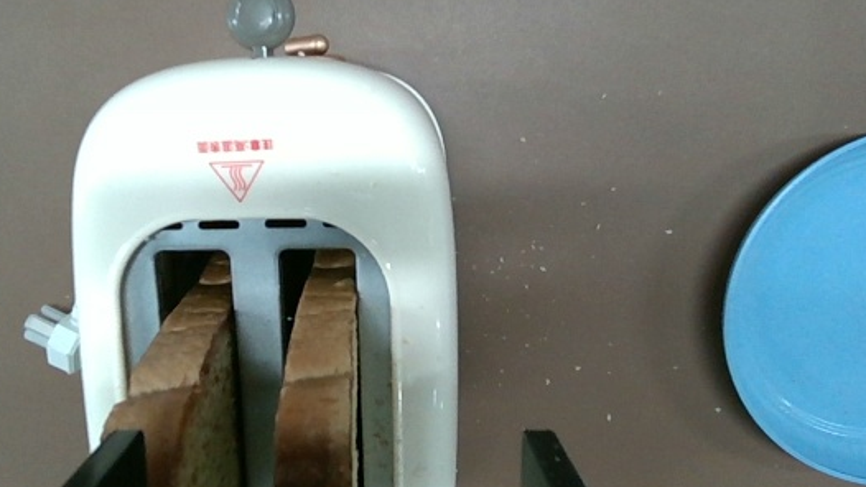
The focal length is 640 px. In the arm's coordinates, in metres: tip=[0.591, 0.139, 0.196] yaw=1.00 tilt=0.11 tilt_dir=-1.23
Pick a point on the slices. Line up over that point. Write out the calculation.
Slices: pixel (316, 443)
Spot straight below the gripper: (336, 443)
Offset right in the image ≈ -0.002 m
Offset up in the image ≈ 0.009 m
Image right, in the arm's axes = (cos(yaw), sin(yaw)) = (cos(1.00), sin(1.00)) = (0.540, 0.841)
Image up, in the arm's axes = (-sin(yaw), cos(yaw)) = (-0.841, 0.540)
Move = offset right · image right + offset up · image up = -0.002 · (0.540, 0.841) + 0.009 · (-0.841, 0.540) = (-0.009, 0.003) m
Goal = tip + move = (0.591, 0.139) + (-0.009, 0.003) = (0.582, 0.142) m
Length of the move = √((-0.009)² + 0.003²) = 0.009 m
Lined up to begin with (within 0.02 m)? 0.009 < 0.02, so yes
